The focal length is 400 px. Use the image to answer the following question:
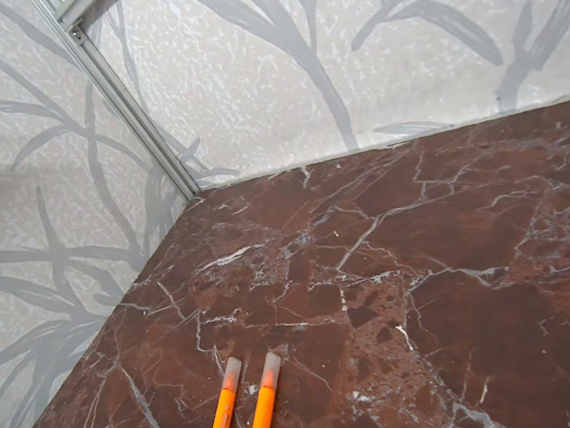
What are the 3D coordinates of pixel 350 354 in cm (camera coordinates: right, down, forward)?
(5.7, 12.1, 37.4)

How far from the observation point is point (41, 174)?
0.646m

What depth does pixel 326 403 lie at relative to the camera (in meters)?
0.350

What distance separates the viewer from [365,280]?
42.9 cm

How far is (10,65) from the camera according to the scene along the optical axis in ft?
2.046

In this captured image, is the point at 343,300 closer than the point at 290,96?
Yes

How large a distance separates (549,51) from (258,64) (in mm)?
357

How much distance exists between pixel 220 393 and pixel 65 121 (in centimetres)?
55.2

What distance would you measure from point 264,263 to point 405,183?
19.9cm

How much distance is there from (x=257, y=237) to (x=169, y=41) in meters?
0.344

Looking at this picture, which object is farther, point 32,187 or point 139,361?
point 32,187

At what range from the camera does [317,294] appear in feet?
1.472

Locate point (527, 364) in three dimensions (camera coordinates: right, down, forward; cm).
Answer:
(16.4, 9.8, 30.3)

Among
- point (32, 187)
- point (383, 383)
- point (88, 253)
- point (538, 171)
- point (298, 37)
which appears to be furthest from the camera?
point (88, 253)

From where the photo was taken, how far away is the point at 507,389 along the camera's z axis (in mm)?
296

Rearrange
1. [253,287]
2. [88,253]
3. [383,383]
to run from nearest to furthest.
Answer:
[383,383] → [253,287] → [88,253]

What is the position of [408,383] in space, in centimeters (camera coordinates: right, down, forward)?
(9.4, 12.6, 32.9)

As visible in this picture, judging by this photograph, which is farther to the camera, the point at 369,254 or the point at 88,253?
the point at 88,253

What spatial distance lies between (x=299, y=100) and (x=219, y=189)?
0.247 meters

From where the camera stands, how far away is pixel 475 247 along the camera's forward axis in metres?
0.394

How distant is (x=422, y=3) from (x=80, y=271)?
0.648 meters

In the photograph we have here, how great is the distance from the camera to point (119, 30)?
0.676m

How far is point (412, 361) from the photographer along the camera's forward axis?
342 millimetres
